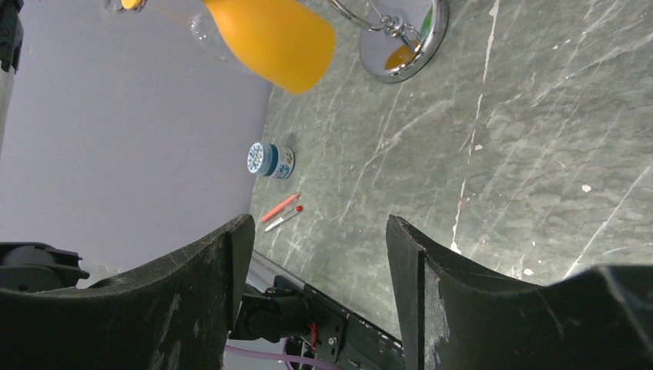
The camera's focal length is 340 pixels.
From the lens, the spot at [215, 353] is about 10.1 cm away.
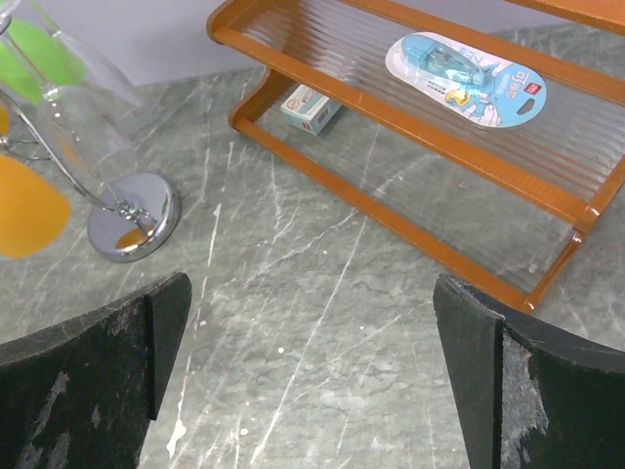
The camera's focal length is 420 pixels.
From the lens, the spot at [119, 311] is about 10.4 cm away.
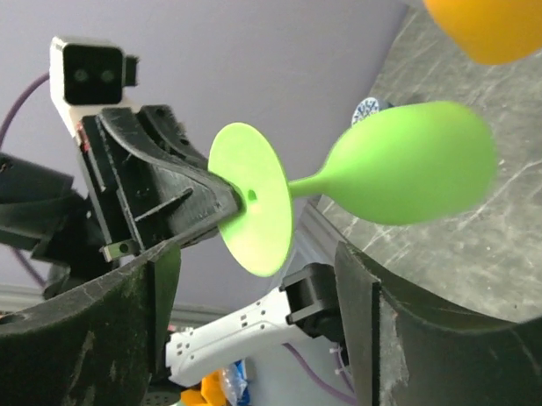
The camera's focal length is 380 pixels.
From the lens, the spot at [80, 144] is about 25.1 cm away.
